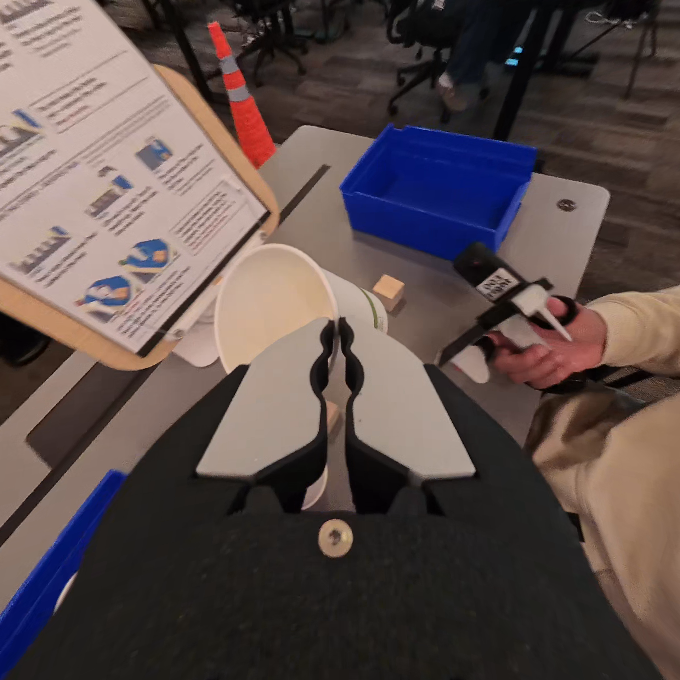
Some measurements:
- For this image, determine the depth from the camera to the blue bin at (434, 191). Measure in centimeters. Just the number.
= 62.0
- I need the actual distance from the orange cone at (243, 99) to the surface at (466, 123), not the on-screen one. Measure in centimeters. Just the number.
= 140.3
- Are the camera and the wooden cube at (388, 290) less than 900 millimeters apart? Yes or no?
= Yes.
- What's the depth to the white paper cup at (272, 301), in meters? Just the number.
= 0.171
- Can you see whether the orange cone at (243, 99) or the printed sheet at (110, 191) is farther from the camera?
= orange cone
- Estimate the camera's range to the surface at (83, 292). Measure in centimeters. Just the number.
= 32.4
